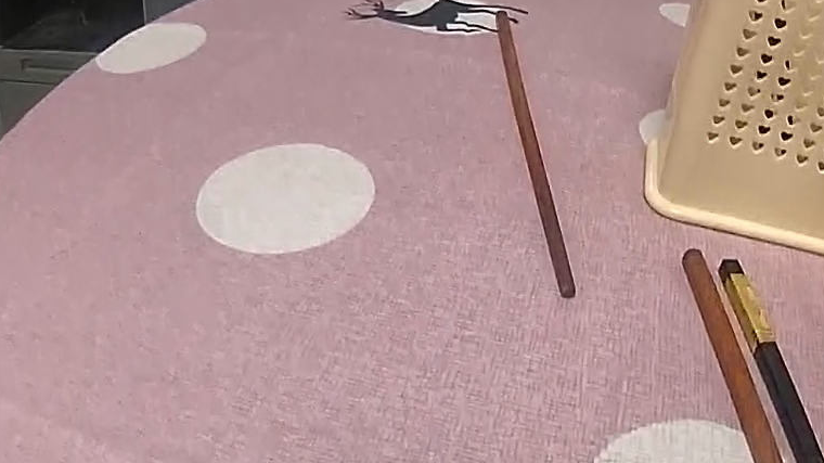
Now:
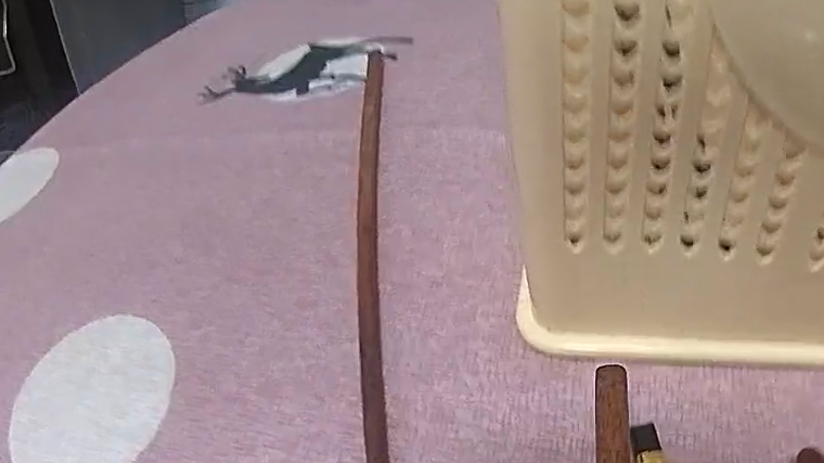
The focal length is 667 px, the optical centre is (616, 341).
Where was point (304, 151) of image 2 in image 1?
[457, 69]
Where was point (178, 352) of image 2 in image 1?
[375, 173]
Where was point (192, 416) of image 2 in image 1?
[396, 213]
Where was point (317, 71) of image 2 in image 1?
[450, 17]
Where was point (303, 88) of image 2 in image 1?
[441, 26]
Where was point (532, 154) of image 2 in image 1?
[707, 74]
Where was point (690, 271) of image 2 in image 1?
[775, 170]
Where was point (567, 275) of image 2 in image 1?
[699, 160]
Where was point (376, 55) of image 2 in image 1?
[503, 16]
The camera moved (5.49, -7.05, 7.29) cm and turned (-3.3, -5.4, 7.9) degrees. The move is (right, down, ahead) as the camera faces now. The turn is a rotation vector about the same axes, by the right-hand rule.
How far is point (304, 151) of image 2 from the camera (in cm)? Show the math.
Match in image 1: (457, 69)
Lens distortion: too large to triangulate
Depth by eye ≈ 24.2 cm
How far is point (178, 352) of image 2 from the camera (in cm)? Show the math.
Match in image 1: (375, 173)
Lens distortion: too large to triangulate
Depth by eye ≈ 17.2 cm
